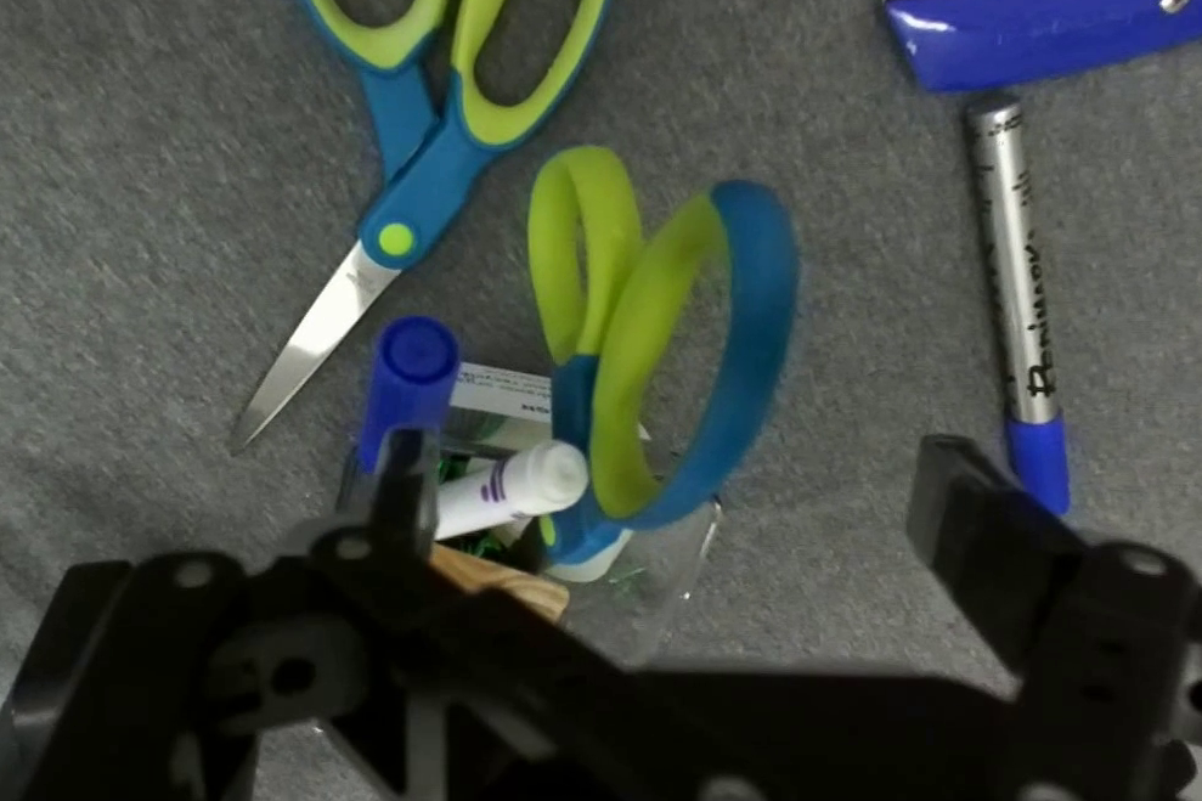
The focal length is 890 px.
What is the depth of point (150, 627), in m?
0.097
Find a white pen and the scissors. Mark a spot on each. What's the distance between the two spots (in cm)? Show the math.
White pen: at (511, 495), depth ≈ 20.3 cm
Scissors: at (621, 402), depth ≈ 18.1 cm
Gap in the image plane ≈ 3.1 cm
Depth gap = 20.3 - 18.1 = 2.2 cm
Total distance = √(gap in the image plane² + depth gap²) = √(3.1² + 2.2²) = 3.8 cm
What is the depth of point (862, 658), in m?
0.392
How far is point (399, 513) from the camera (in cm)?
12.6
